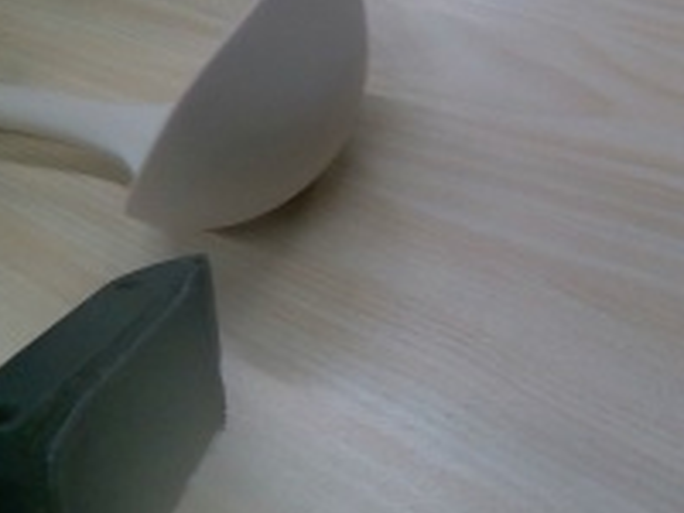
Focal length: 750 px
| pixel (8, 234) distance from viewpoint | 21.6 cm |
| camera distance difference pixel (169, 90) vs pixel (501, 295) | 7.5 cm |
| pixel (654, 371) z distance from camera | 14.3 cm |
